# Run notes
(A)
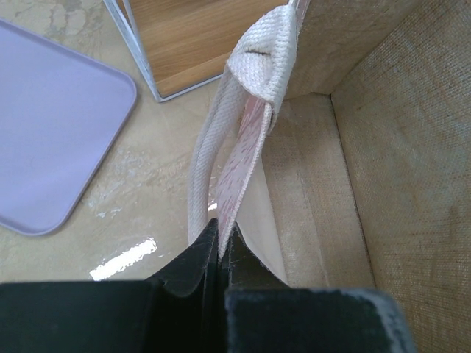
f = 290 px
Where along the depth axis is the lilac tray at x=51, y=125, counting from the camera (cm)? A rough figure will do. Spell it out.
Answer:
thirty-five centimetres
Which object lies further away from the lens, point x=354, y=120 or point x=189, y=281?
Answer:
point x=354, y=120
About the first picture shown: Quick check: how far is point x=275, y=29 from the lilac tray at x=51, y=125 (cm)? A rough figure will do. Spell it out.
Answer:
thirty-four centimetres
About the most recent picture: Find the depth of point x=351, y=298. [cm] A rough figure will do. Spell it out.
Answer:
three centimetres
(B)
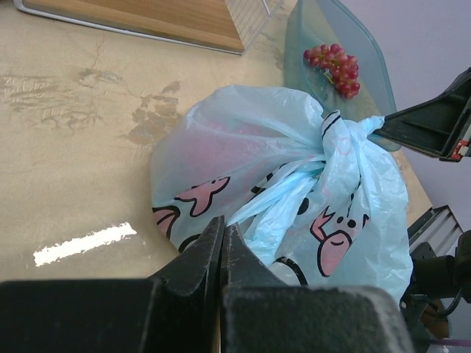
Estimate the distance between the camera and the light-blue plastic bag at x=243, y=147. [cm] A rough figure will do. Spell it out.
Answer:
twenty-one centimetres
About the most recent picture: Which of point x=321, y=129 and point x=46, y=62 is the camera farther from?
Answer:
point x=46, y=62
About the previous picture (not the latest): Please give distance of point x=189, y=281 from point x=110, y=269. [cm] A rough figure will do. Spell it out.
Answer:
twenty-eight centimetres
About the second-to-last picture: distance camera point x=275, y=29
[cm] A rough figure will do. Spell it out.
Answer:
ten centimetres
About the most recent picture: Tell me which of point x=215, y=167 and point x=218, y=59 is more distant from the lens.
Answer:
point x=218, y=59
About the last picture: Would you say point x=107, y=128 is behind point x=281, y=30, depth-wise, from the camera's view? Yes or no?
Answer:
no
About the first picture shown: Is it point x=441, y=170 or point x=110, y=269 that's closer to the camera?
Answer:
point x=441, y=170
